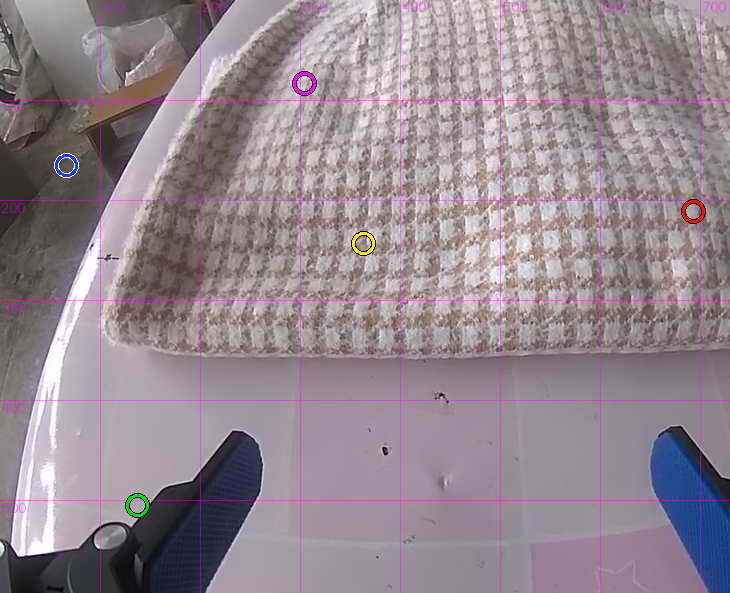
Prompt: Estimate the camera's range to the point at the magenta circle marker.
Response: The picture puts the point at the magenta circle marker at a depth of 28 cm.

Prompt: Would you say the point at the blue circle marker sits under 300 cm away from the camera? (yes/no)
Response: Yes

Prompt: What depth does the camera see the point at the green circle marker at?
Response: Relative to the camera, the point at the green circle marker sits at a depth of 20 cm.

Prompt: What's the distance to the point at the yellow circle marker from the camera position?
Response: The z-distance from the camera to the point at the yellow circle marker is 23 cm.

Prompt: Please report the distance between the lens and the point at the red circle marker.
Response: The point at the red circle marker is at a depth of 19 cm.

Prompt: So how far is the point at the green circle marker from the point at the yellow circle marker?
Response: Measured in 3D, the distance from the point at the green circle marker to the point at the yellow circle marker is 17 cm.

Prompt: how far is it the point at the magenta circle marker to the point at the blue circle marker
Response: The actual distance between the point at the magenta circle marker and the point at the blue circle marker is close to 129 cm.

